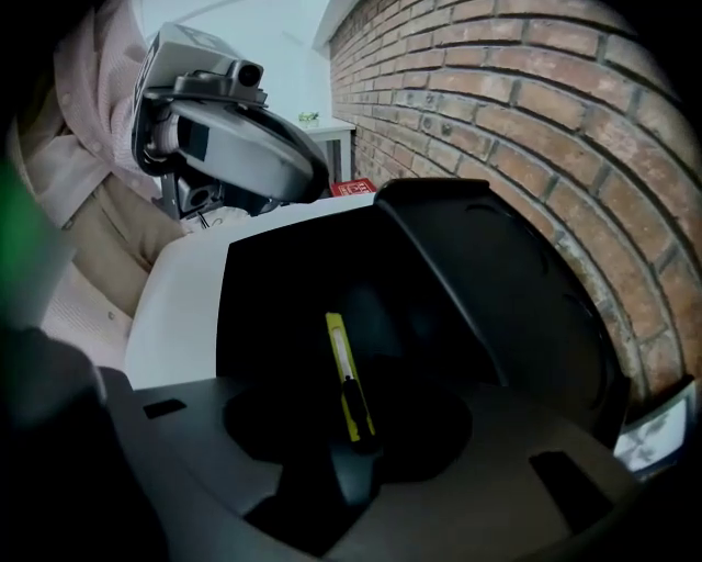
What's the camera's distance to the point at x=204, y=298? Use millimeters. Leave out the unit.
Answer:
153
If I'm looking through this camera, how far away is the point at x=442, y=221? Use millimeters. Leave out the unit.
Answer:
109
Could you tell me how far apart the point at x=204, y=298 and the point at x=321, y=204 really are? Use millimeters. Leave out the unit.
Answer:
205
